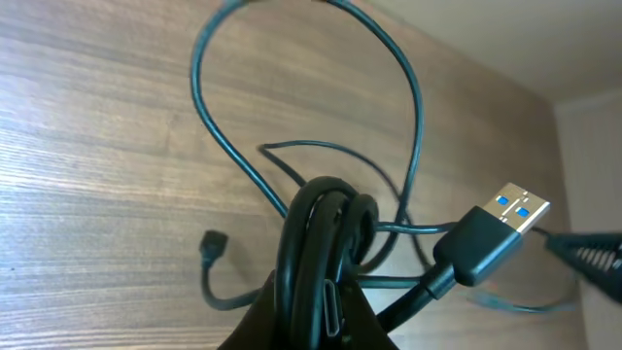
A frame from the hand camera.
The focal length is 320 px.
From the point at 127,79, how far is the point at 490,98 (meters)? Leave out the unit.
0.695

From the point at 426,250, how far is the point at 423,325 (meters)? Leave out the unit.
0.113

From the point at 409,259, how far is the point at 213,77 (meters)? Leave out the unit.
0.383

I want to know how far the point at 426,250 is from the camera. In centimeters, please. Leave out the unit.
51.1

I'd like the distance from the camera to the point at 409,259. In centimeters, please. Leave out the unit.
48.9

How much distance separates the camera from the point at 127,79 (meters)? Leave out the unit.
0.330

